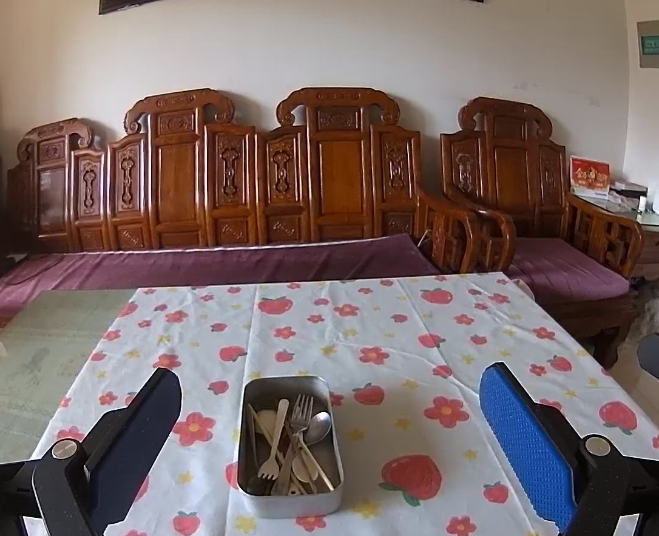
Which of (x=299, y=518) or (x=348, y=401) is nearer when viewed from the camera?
(x=299, y=518)

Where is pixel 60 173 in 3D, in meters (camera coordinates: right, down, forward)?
(-1.324, -0.462, 1.448)

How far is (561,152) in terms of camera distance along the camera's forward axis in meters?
1.57

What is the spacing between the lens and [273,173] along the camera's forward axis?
1.53 meters

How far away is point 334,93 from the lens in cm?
146.4

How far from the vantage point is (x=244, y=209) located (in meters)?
1.54

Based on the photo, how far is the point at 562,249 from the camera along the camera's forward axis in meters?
1.43

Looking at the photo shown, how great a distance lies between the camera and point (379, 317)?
80.5cm

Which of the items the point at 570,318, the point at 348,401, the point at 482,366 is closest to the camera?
the point at 348,401

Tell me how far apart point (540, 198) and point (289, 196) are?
1207mm

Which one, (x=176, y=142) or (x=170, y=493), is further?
(x=176, y=142)

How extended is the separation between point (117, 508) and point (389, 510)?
1.357ft

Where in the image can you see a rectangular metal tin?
(290,492)

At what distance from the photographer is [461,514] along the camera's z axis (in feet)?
1.19

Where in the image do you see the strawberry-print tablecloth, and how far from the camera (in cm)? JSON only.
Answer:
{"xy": [393, 337], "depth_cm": 72.9}

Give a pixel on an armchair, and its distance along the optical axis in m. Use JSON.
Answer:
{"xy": [551, 228], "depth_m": 1.623}

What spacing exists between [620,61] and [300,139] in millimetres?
1954

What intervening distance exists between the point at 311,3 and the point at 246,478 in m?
1.70

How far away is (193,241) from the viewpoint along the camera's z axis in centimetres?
155.1

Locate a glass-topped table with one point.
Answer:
[5,380]

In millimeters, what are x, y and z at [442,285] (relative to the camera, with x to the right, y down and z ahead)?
(293, 46, 942)
